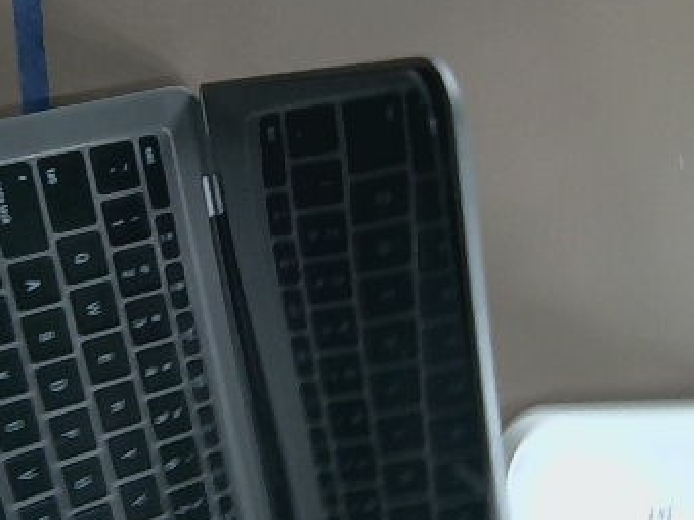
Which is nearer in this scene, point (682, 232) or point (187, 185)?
point (187, 185)

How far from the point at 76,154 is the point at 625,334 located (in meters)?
0.277

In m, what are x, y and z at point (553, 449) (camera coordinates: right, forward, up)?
(0.092, 0.442, -0.085)

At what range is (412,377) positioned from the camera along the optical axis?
209 mm

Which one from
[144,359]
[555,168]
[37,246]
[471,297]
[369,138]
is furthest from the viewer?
[555,168]

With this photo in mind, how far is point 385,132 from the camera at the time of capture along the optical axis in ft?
0.620

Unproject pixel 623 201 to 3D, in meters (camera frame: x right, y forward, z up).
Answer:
(0.126, 0.460, 0.027)

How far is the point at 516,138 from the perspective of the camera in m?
0.426

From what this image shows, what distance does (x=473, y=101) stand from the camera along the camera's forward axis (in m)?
0.412

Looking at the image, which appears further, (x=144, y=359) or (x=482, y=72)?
(x=482, y=72)

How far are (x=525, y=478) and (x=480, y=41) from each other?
19.1cm

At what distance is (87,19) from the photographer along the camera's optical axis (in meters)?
0.327

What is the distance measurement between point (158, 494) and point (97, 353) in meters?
0.061

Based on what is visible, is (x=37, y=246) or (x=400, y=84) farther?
(x=37, y=246)

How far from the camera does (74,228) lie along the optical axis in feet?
1.077

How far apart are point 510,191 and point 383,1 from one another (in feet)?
0.333

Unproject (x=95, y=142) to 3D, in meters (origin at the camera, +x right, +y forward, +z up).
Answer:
(-0.089, 0.330, 0.042)

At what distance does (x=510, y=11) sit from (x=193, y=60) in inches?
5.72

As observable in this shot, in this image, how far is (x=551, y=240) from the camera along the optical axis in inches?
17.40

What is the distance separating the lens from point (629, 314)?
0.470 metres

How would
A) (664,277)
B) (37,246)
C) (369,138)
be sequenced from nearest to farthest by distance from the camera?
(369,138) → (37,246) → (664,277)

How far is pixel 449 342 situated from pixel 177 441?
199 mm

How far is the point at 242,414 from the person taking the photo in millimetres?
367
